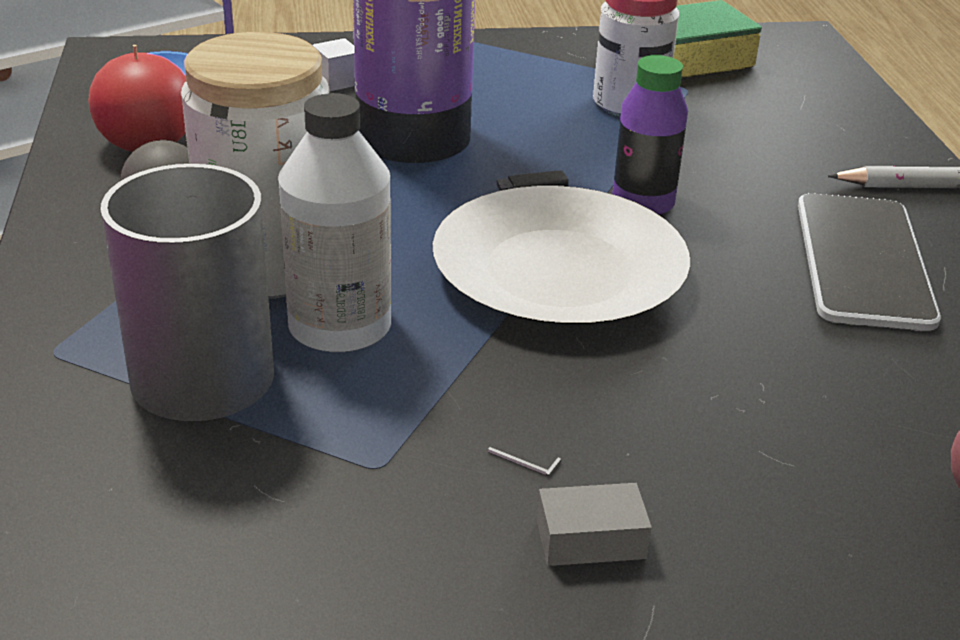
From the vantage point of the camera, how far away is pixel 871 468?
66.8 centimetres

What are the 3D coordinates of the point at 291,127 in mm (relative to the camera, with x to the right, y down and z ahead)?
(-107, -110, 712)

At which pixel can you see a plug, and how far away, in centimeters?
(533,180), 89.6 centimeters

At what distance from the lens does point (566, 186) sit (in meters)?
0.902

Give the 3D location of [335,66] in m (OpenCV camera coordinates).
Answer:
(-0.118, -0.207, 1.019)

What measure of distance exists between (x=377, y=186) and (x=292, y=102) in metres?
0.074

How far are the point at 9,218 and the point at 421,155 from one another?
0.291 metres

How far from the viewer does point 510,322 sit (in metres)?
0.767

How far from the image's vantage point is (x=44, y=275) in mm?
792

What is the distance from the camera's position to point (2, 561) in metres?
0.592

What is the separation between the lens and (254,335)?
2.206 feet

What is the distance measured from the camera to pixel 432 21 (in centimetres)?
86.9

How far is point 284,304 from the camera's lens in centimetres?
77.3

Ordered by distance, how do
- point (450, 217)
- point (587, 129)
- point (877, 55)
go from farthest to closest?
point (877, 55)
point (587, 129)
point (450, 217)

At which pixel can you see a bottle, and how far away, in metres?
[336,231], 0.688 metres

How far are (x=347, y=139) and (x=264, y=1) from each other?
8.523 ft

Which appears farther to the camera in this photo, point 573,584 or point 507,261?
point 507,261

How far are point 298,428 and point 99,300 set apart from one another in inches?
7.10

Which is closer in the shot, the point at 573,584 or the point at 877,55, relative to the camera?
the point at 573,584
